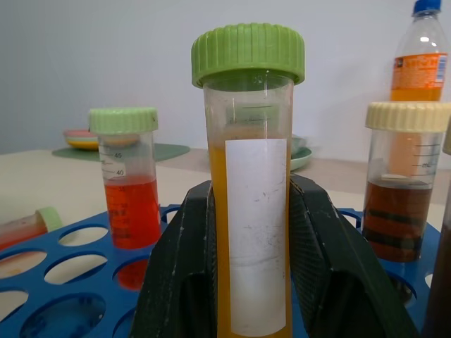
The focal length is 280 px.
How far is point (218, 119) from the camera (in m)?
0.082
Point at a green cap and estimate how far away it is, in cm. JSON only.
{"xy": [243, 46], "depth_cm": 7.2}
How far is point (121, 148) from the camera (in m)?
0.142
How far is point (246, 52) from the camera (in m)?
0.072
